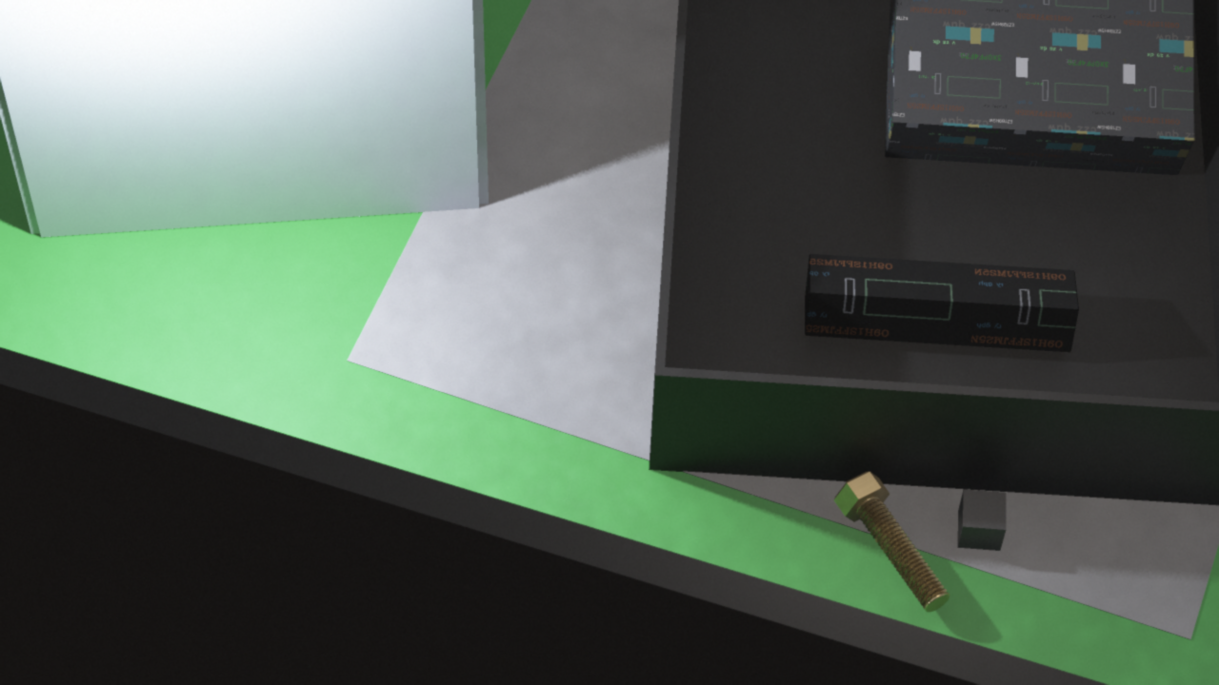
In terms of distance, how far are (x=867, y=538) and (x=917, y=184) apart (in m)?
0.300

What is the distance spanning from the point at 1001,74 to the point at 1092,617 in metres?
0.411

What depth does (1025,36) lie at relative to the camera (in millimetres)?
2052

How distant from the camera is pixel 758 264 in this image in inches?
79.90

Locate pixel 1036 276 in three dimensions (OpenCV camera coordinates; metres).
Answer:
(0.298, -0.046, 1.979)

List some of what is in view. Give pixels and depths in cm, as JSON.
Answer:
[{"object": "box", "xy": [941, 303], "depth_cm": 195.6}]

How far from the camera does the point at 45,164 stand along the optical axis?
1963 mm

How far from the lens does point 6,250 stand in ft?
6.651

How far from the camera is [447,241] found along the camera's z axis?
2.038 metres

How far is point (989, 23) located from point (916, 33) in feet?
0.178

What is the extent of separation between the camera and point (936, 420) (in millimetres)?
1861

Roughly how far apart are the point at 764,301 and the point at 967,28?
25.2 centimetres

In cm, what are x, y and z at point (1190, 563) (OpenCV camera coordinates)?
(39.1, 14.9, 190.3)

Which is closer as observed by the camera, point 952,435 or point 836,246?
point 952,435

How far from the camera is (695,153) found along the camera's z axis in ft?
6.834

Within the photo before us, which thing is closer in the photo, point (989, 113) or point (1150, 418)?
point (1150, 418)

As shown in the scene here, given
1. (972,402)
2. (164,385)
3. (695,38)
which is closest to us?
(972,402)

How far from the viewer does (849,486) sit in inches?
74.60
